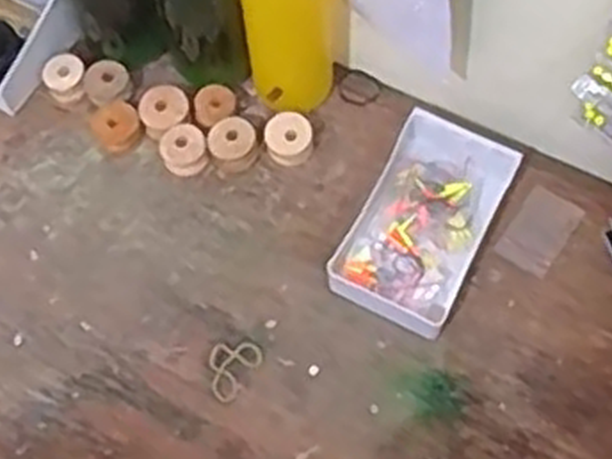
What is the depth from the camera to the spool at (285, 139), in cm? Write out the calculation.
Opposite edges: (288, 112), (288, 166)
Real size parallel to the image plane ~ 3.9 cm
Size in the image = 166 - 112 = 54 px
Focal length ~ 1010 px
Distance from the camera = focal length * real size / size in the image = 1010 * 3.9 / 54 = 72.9 cm
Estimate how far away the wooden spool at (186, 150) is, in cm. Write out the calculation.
Opposite edges: (183, 123), (183, 177)
Real size parallel to the image plane ~ 3.9 cm
Size in the image = 177 - 123 = 54 px
Distance from the camera = focal length * real size / size in the image = 1010 * 3.9 / 54 = 72.9 cm
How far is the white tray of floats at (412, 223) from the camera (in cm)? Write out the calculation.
Opposite edges: (467, 129), (376, 314)
Real size parallel to the image plane ~ 14.3 cm
Size in the image = sqrt((467 - 376)**2 + (314 - 129)**2) = 206 px
Distance from the camera = focal length * real size / size in the image = 1010 * 14.3 / 206 = 70.1 cm
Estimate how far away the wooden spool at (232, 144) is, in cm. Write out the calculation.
Opposite edges: (232, 115), (232, 173)
Real size parallel to the image plane ~ 4.2 cm
Size in the image = 173 - 115 = 58 px
Distance from the camera = focal length * real size / size in the image = 1010 * 4.2 / 58 = 73.1 cm
